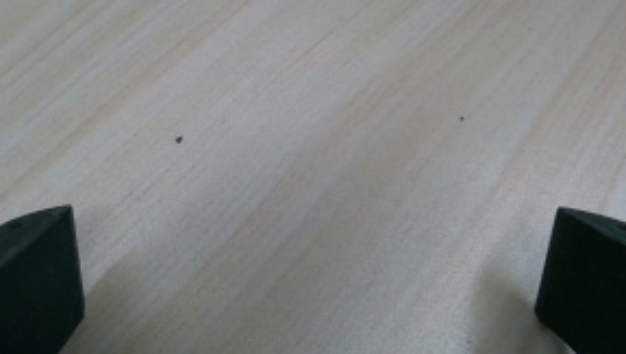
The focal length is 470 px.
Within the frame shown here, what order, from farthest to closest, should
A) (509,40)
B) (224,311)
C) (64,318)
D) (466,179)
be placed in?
(509,40) → (466,179) → (224,311) → (64,318)

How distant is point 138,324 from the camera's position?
9.4cm

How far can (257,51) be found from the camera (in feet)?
0.431

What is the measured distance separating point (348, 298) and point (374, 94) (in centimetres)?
5.5

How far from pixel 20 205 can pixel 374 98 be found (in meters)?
0.091

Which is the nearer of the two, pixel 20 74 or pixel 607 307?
pixel 607 307

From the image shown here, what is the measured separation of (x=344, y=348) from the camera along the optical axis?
0.096 m

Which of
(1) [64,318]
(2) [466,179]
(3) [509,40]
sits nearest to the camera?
(1) [64,318]

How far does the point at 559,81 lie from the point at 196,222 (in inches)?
4.08

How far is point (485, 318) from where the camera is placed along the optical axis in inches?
4.01

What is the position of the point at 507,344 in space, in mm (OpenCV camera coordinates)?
(40, 34, 100)

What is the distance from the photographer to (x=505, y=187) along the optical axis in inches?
4.61

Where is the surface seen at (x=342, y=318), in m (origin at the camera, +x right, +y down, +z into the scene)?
(0.006, 0.030, 0.099)

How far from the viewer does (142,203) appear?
0.107m

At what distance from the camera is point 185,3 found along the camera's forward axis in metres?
0.138

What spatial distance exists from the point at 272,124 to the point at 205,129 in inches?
0.67

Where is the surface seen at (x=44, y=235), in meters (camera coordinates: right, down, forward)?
(-0.041, 0.009, 0.068)

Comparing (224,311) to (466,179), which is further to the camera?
(466,179)

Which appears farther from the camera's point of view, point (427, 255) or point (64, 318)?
point (427, 255)

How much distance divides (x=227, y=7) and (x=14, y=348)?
108mm

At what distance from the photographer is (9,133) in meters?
0.112

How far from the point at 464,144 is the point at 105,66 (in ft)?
0.317

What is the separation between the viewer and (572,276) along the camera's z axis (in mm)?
84
